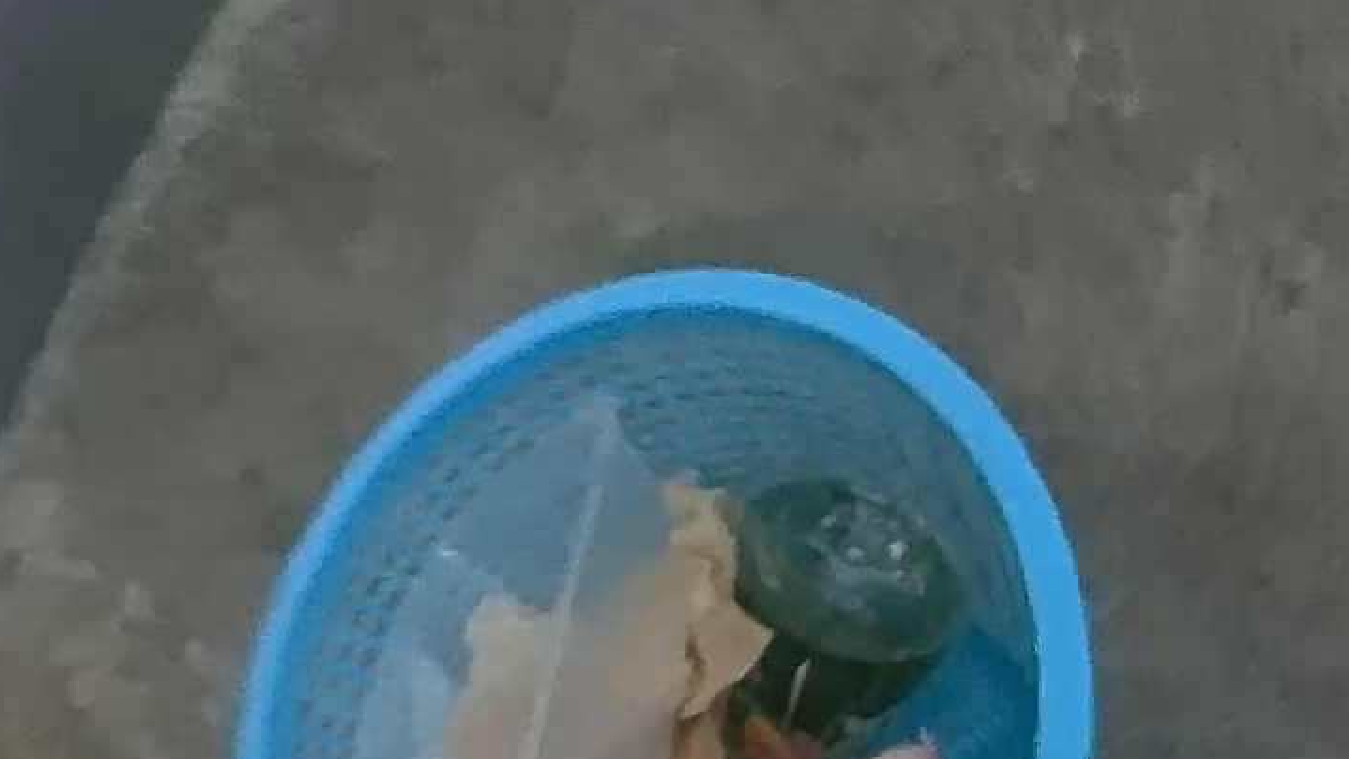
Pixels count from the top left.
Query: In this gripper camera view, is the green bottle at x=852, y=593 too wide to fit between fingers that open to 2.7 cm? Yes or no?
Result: yes
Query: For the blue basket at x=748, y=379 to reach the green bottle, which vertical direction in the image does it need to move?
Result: down
